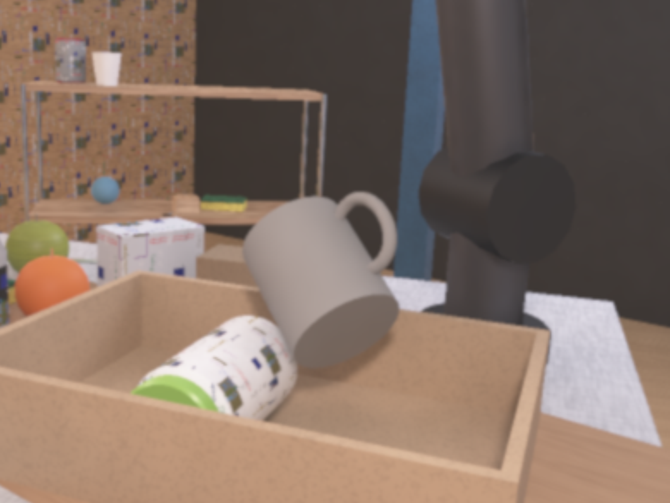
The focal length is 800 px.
Compare the box located at (148,248) with pixel (182,457): which one is closer to the camera?
1. the box located at (148,248)
2. pixel (182,457)
2
What is the depth value of pixel (191,491)?
1. 476 mm
2. 291 mm
3. 178 mm
4. 778 mm
1
How far is the mug located at (323,277) from where the picture was taken?
1. 1162 mm
2. 581 mm
3. 2325 mm
4. 290 mm
2
i need the depth for pixel (126,208)
1. 2072 mm
2. 2991 mm
1
